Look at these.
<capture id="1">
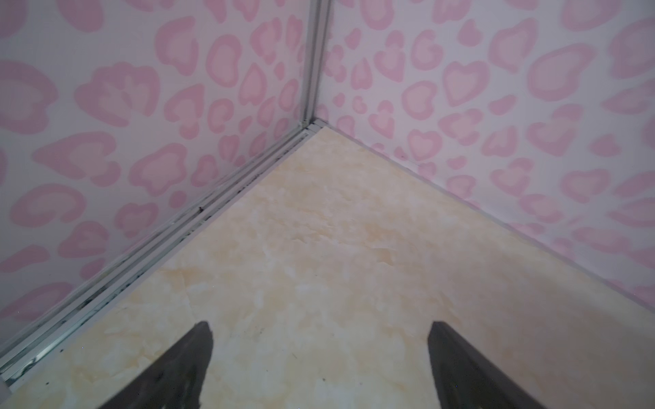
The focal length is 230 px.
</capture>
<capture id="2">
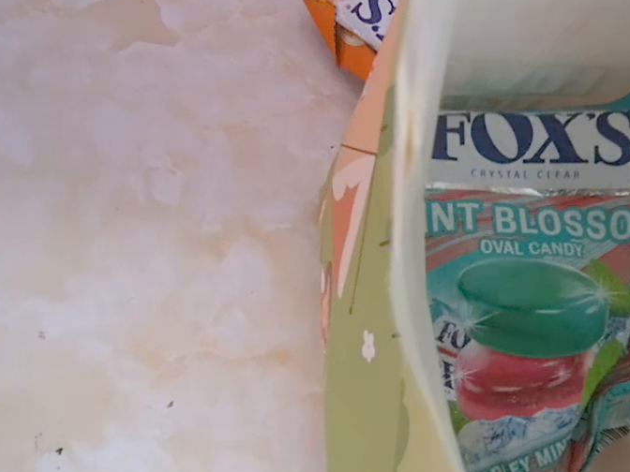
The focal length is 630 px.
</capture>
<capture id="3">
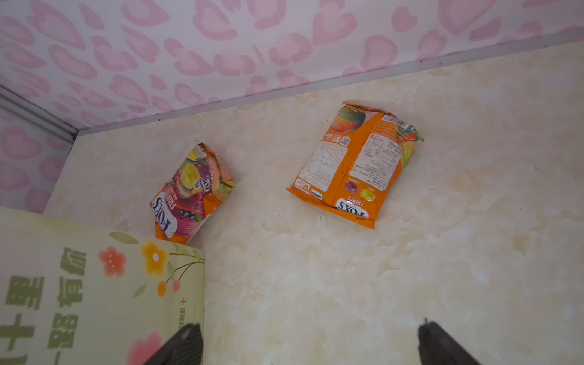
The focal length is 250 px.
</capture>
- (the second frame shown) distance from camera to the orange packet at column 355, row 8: 337 millimetres
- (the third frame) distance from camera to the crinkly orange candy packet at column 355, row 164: 319 millimetres
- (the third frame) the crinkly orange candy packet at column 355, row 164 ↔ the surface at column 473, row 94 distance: 189 millimetres
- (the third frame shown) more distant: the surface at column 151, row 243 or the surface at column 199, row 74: the surface at column 199, row 74
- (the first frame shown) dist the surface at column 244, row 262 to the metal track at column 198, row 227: 97 millimetres
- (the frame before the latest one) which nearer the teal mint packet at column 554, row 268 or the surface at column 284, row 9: the teal mint packet at column 554, row 268
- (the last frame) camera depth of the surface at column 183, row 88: 529 millimetres
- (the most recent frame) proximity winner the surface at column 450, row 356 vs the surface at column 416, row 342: the surface at column 450, row 356
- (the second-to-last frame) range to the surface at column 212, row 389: 311 millimetres
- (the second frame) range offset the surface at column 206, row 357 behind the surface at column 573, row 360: 117 millimetres
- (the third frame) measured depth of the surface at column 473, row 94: 331 millimetres
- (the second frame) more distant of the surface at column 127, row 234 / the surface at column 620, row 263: the surface at column 127, row 234
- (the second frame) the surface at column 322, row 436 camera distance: 306 millimetres
